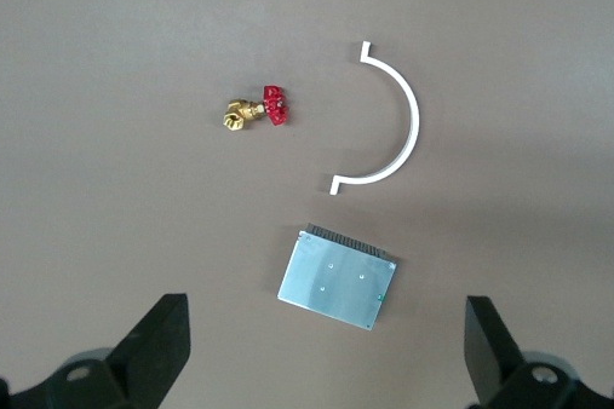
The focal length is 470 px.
Prompt: Is the width of the small grey metal box seen at [336, 278] over 7 cm?
Response: yes

Prompt: Relative to where the small grey metal box seen at [336, 278] is in the frame, is the white curved plastic bracket seen at [414, 119] up or down?
Response: up

Prompt: Horizontally speaking, does the white curved plastic bracket seen at [414, 119] need to move left or right to be in the middle of the image?
Response: left

